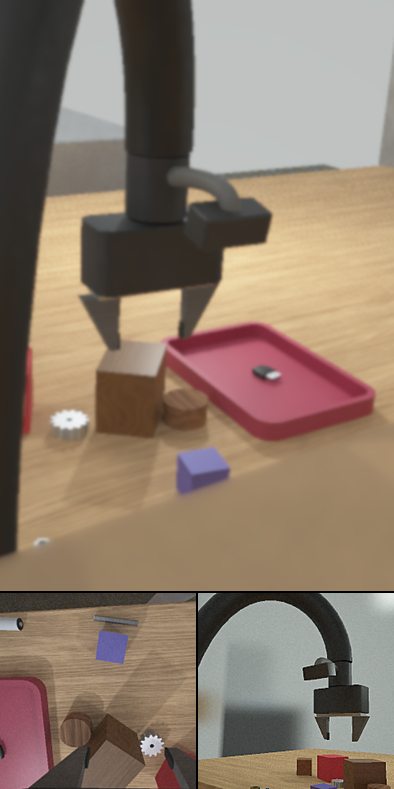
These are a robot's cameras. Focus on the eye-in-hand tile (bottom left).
- the point at <5, 593> to the block at <112, 755> straight line: 1.285 m
- distance from camera to the cylinder at <75, 730>: 0.210 m
- farther object (the gear at <151, 743> | the block at <112, 755>): The gear
- measured distance the cylinder at <75, 730> to the gear at <151, 743>: 0.101 m
- camera depth of the cube at <111, 647>: 0.166 m
